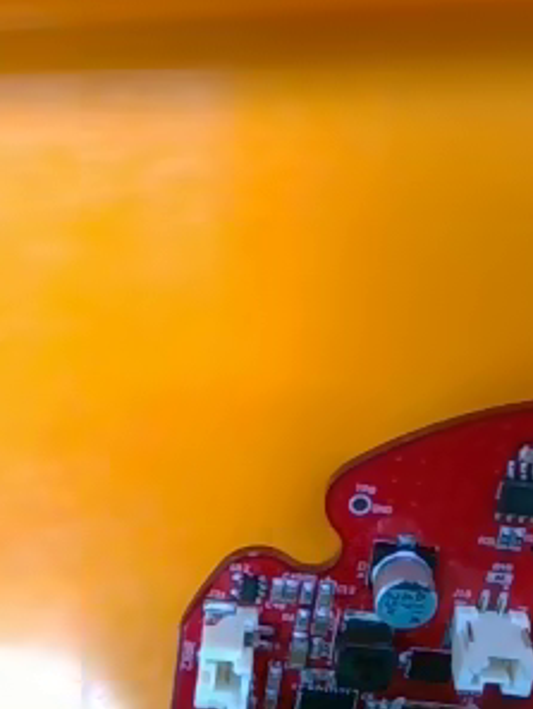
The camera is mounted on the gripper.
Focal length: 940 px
**Question:** Is the spot at (x=503, y=182) at less than 0.2 m from the camera?
**Answer:** yes

**Question:** Measure how far the spot at (x=280, y=218) and the spot at (x=503, y=182) are from each other. I need it in m. Round it.
**Answer:** 0.03 m

**Question:** Please estimate how far the spot at (x=82, y=605) lies from the spot at (x=273, y=48). I need it in m. Round it.
**Answer:** 0.09 m

**Question:** I need to know which is nearer the camera, the spot at (x=280, y=218) or the spot at (x=82, y=605).
**Answer:** the spot at (x=280, y=218)

**Question:** How far is the spot at (x=273, y=48) from where the picture was taken? I need it in m. Round it.
**Answer:** 0.12 m

**Question:** What is the depth value of the spot at (x=235, y=609)? I need it in m. Round it.
**Answer:** 0.12 m

**Question:** Tell me the distance from the viewpoint to the spot at (x=448, y=313). I need it in m. Round it.
**Answer:** 0.13 m

